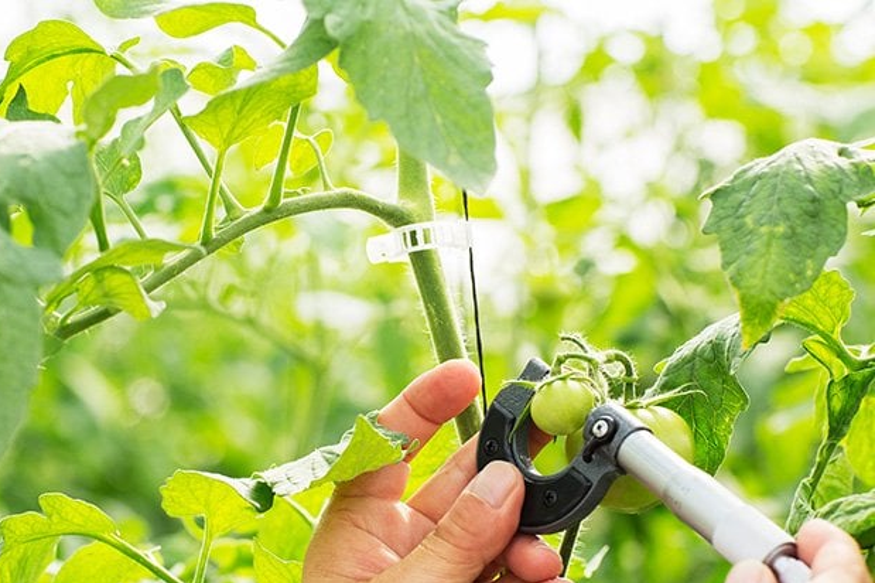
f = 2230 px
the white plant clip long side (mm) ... 43
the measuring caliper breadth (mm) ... 49
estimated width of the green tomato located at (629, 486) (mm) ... 45
